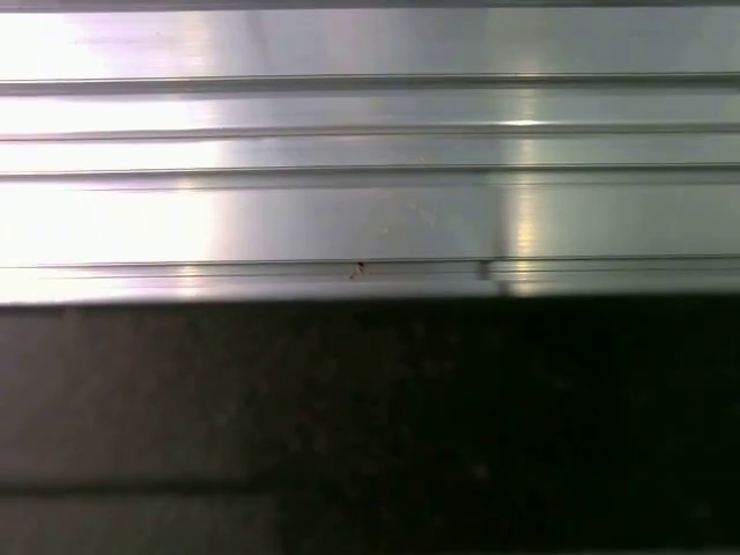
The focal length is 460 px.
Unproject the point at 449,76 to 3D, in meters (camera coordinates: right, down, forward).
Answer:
(0.034, -0.088, 0.194)

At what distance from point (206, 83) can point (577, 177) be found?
0.541 feet

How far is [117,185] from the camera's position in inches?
7.68

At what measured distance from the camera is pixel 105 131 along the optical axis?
0.633ft

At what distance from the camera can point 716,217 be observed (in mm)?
198

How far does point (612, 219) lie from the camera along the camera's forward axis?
0.650 feet

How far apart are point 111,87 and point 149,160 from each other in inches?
1.44

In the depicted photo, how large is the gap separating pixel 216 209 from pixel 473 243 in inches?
4.40

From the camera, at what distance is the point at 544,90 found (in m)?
0.20

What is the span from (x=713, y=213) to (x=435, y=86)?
0.439ft

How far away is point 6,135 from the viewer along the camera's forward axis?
193 millimetres

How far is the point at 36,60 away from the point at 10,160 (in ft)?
0.14

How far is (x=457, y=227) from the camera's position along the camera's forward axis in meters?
0.20

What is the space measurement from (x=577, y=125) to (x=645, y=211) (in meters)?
0.05

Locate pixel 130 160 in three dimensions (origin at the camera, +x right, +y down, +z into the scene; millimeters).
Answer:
(-102, -52, 193)

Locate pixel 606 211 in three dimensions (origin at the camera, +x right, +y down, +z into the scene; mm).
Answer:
(103, -32, 198)

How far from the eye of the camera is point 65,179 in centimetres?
19.4

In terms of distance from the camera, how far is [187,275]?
19.6 centimetres
